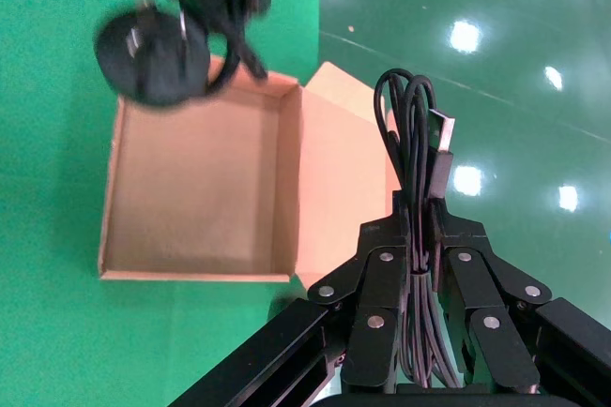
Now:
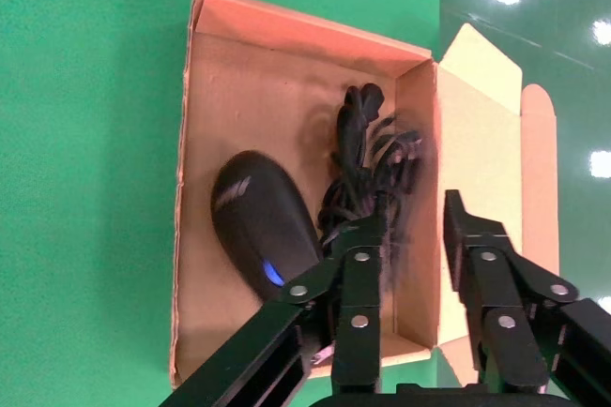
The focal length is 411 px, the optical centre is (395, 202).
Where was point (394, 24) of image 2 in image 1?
[270, 60]
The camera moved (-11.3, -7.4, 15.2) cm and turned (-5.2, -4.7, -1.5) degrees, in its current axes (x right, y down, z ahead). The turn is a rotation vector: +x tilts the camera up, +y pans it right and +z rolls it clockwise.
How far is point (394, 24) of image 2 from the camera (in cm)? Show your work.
Match in image 1: (270, 60)
Lens distortion: small
Corrected for the turn = (270, 60) rotated by (5.2, 4.7, 1.5) degrees = (306, 17)
Parallax in x = 306 - 394 = -88 px
Pixels from centre = 306 - 395 = -89 px
Depth = (focal length * move right - pixels from centre * move ahead) / parallax = (411 * (-11.3) - (-89) * 15.2) / (-88) = (-4644.3 - (-1352.8)) / (-88) = -3291.5 / (-88) = 37.4 cm
